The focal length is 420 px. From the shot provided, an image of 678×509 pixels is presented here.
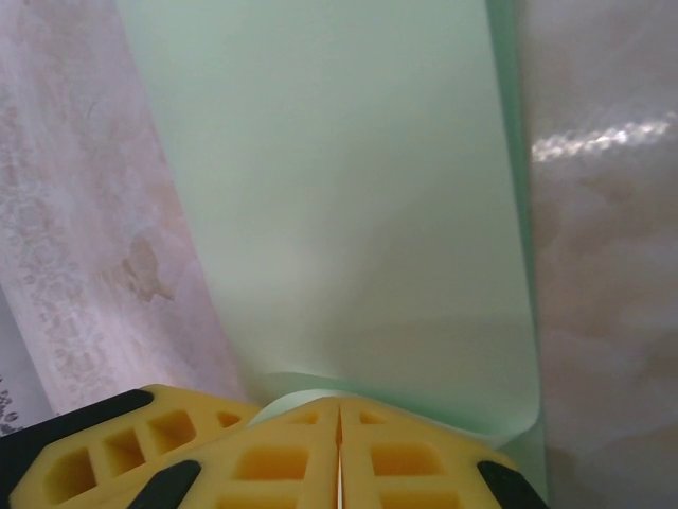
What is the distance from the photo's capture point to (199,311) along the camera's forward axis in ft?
0.473

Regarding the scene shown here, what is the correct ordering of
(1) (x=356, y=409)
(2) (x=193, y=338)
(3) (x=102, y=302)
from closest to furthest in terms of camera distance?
(1) (x=356, y=409) → (2) (x=193, y=338) → (3) (x=102, y=302)

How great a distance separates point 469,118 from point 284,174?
1.75 inches

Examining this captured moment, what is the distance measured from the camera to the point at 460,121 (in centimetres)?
6.4

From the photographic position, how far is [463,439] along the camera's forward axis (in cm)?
7.0

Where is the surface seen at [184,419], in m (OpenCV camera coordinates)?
(-0.040, 0.042, 0.108)

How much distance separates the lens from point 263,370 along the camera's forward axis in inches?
5.00

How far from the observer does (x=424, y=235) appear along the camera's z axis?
74mm

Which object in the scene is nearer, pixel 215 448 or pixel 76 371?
pixel 215 448

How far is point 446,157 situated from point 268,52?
1.78 inches

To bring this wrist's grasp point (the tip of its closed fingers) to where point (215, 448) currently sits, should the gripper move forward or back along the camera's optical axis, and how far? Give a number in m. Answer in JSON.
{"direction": "back", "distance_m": 0.026}

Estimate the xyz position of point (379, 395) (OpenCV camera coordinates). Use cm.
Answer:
(0.9, 3.1, 9.5)

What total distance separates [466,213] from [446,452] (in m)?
0.038

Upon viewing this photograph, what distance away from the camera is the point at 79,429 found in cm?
10.3

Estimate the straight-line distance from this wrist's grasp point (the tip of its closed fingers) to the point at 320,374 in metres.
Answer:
0.016

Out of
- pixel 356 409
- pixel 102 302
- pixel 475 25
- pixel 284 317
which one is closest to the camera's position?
pixel 475 25

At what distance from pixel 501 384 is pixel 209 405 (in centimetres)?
7.6

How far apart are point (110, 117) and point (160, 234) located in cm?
4.4

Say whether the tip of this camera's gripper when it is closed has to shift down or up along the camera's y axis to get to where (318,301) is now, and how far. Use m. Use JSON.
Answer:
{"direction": "up", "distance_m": 0.025}

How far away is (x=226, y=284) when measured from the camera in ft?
0.412

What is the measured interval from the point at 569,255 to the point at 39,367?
0.611 meters

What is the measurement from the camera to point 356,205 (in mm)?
82

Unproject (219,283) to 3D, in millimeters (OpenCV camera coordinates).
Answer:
(-37, 8, 128)

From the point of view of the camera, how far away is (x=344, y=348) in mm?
98

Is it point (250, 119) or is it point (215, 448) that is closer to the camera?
point (215, 448)

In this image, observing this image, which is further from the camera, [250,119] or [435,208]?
[250,119]

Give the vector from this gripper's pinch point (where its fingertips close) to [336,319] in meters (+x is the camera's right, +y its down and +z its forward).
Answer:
(-0.001, -0.021, 0.004)
